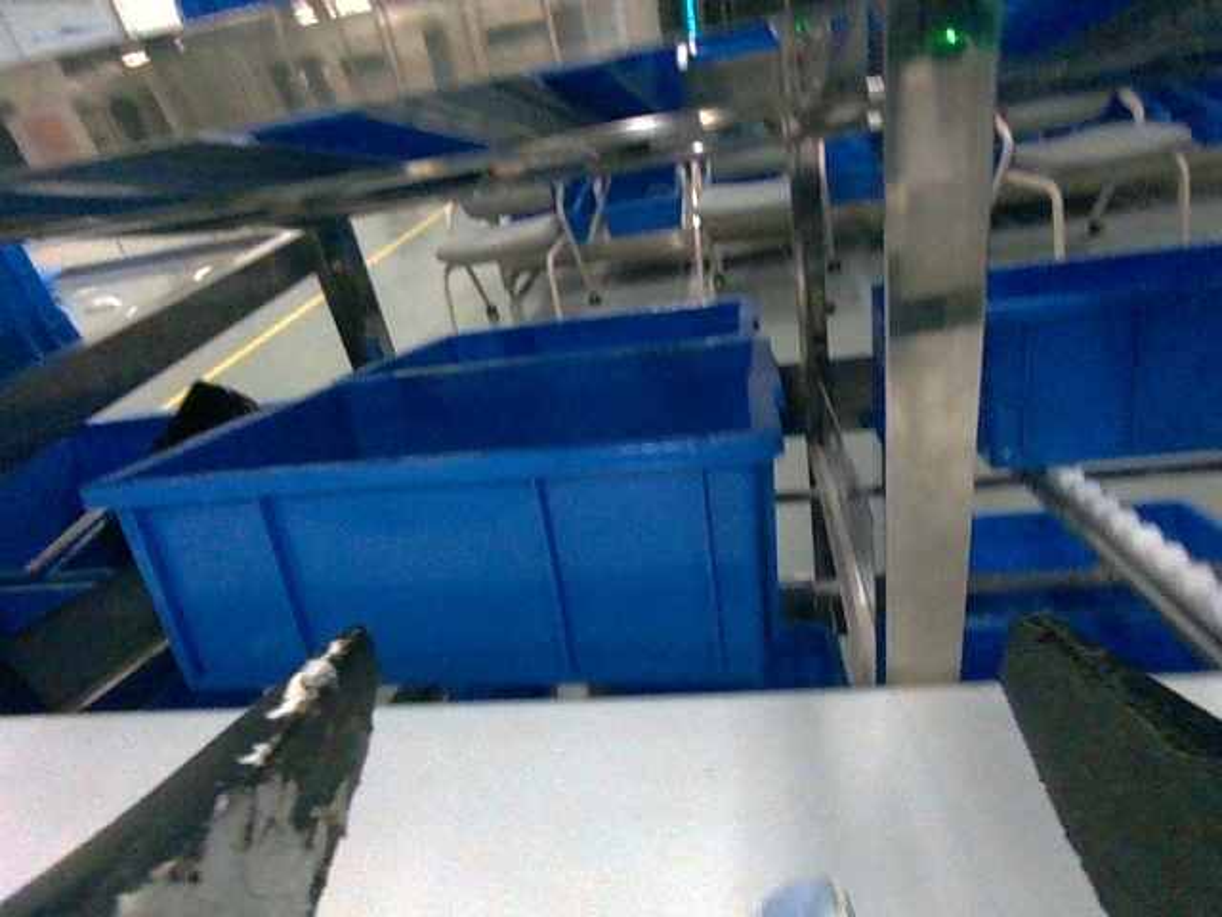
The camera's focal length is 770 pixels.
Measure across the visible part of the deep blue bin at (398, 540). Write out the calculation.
True span ≈ 43.3 cm
Opposite edges: (141, 566), (772, 503)
Span in pixels = √((772 - 141)² + (566 - 503)²) = 634 px
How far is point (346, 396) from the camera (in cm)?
84.0
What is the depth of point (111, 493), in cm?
51.1
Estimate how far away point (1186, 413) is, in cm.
73.3
